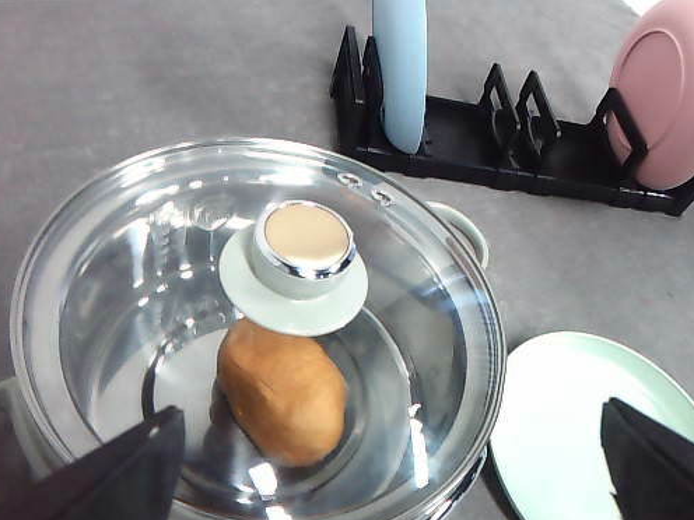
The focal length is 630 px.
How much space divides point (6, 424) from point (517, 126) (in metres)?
0.507

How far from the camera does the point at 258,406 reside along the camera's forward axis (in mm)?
349

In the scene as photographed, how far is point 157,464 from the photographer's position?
0.112 m

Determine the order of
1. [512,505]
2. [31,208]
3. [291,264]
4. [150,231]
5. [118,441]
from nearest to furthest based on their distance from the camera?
[118,441] → [291,264] → [150,231] → [512,505] → [31,208]

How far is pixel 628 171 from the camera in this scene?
676 millimetres

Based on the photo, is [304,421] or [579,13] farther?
[579,13]

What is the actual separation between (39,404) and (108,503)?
0.202m

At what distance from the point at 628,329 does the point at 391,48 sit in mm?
336

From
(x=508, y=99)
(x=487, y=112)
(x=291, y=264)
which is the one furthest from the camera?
(x=487, y=112)

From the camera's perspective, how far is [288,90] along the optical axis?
684 mm

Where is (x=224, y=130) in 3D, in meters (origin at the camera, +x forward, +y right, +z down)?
(0.618, -0.115, -0.123)

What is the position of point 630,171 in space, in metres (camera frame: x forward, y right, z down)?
(0.676, 0.310, -0.098)

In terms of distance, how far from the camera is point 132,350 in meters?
0.394

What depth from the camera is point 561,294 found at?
587 mm

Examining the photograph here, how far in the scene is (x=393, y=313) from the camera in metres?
0.433

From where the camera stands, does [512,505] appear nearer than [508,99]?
Yes

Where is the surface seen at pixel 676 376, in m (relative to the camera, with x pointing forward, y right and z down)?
(0.556, 0.299, 0.106)

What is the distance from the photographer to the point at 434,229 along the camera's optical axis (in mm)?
396

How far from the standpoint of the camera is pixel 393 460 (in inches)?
15.79

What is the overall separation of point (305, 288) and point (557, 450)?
295 millimetres

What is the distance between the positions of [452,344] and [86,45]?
488 millimetres

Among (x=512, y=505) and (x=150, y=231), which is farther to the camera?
(x=512, y=505)

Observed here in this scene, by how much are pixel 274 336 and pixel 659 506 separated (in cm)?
27.6
